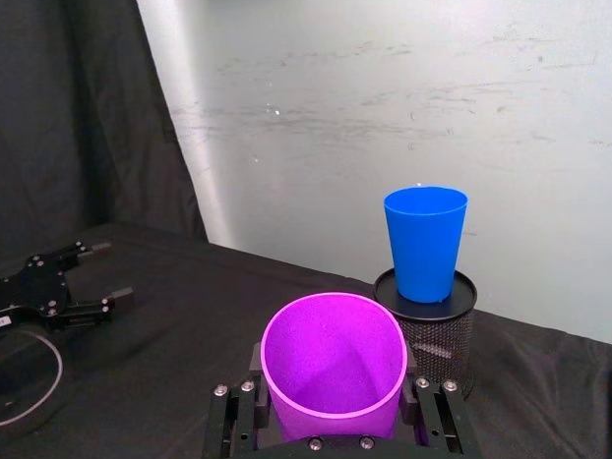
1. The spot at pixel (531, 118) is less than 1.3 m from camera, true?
yes
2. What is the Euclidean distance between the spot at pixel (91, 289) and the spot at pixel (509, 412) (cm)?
56.4 cm
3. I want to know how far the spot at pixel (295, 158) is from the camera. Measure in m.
0.873 m
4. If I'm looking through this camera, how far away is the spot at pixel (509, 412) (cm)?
31.9 cm
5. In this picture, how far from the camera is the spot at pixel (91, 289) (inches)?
23.0 in
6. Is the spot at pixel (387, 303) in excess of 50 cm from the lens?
no
